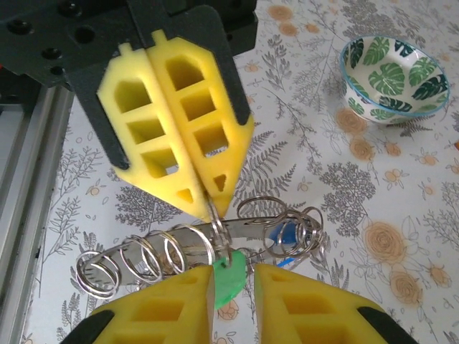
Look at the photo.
Are my fingertips within 20 centimeters of the leaf-patterned bowl @ (394,75)? Reply YES or NO.
Answer:
NO
